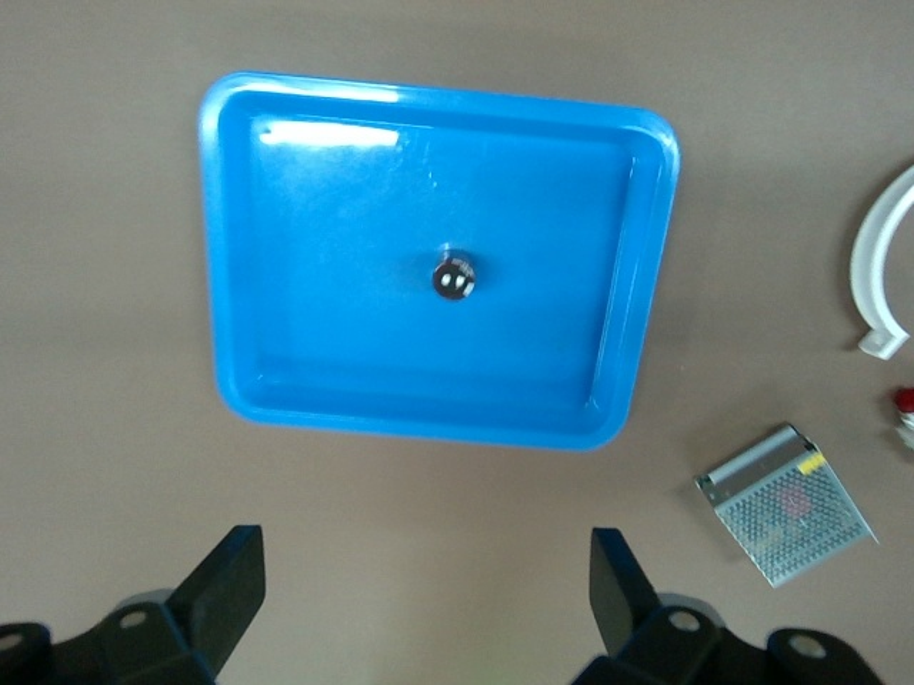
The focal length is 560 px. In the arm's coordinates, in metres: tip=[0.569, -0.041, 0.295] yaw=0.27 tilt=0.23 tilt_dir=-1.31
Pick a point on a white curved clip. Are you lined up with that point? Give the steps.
White curved clip: at (887, 213)
Going straight down, the gripper lands at: (448, 309)
Offset right in the picture ≈ 0.327 m
Offset up in the picture ≈ 0.073 m
Picture right, in the arm's axes = (cos(yaw), sin(yaw)) = (cos(0.27), sin(0.27)) = (0.964, 0.267)
Picture up, in the arm's axes = (-sin(yaw), cos(yaw)) = (-0.267, 0.964)
Move = offset right × picture right + offset up × picture up = 0.327 × (0.964, 0.267) + 0.073 × (-0.267, 0.964) = (0.296, 0.158) m
Target = tip + move = (0.569, -0.041) + (0.296, 0.158) = (0.865, 0.117) m
Length of the move = √(0.296² + 0.158²) = 0.336 m
Lined up (within 0.02 m)? 0.336 ≥ 0.02, so no
